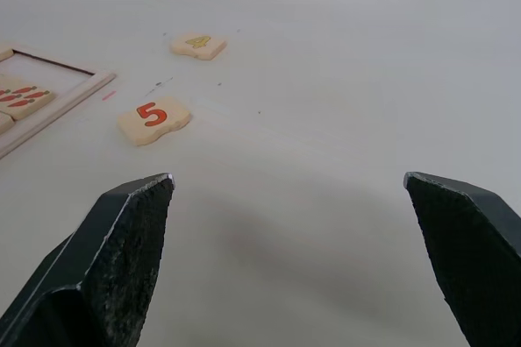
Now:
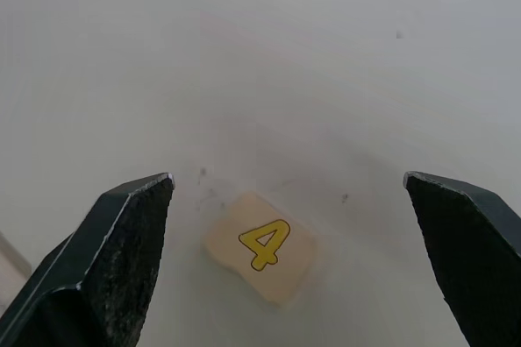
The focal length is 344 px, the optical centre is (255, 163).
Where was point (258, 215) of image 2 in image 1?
[189, 36]
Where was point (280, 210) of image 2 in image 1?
[199, 34]
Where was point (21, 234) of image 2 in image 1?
[78, 56]
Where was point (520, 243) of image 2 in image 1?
on the gripper
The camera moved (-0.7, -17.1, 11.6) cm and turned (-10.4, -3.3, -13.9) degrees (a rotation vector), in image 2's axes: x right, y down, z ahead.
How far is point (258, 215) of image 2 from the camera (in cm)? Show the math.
In image 1: (189, 36)
Lens distortion: small
Corrected for the turn = (189, 36) rotated by (10.4, 3.3, 13.9) degrees = (247, -50)
Shift in y = -50 − 215 = -265 px
Pixels from centre = -50 − 163 = -213 px
Depth = (focal length × move down − pixels from centre × move ahead) ÷ shift = (344 × (-17.1) − (-213) × 11.6) ÷ (-265) = (-5882.4 − (-2470.8)) ÷ (-265) = -3411.6 ÷ (-265) = 12.9 cm
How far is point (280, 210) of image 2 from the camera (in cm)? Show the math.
In image 1: (199, 34)
Lens distortion: small
Corrected for the turn = (199, 34) rotated by (10.4, 3.3, 13.9) degrees = (258, -50)
Shift in y = -50 − 210 = -260 px
Pixels from centre = -50 − 163 = -213 px
Depth = (focal length × move down − pixels from centre × move ahead) ÷ shift = (344 × (-17.1) − (-213) × 11.6) ÷ (-260) = (-5882.4 − (-2470.8)) ÷ (-260) = -3411.6 ÷ (-260) = 13.1 cm
